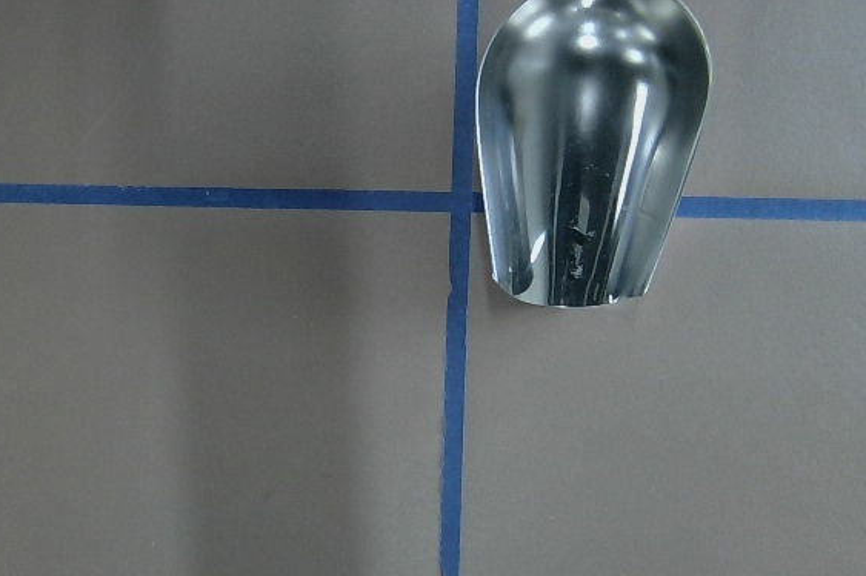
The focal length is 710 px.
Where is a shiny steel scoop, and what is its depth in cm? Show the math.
Position in the image: (589, 165)
Opposite edges: (476, 97), (708, 97)
Apparent size = 708 − 476 = 232 px
True size ≈ 9.6 cm
Distance = focal length × true size ÷ apparent size = 710 × 9.6 ÷ 232 = 29.4 cm
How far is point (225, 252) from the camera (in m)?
0.358
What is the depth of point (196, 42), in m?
0.354
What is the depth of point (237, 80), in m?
0.354
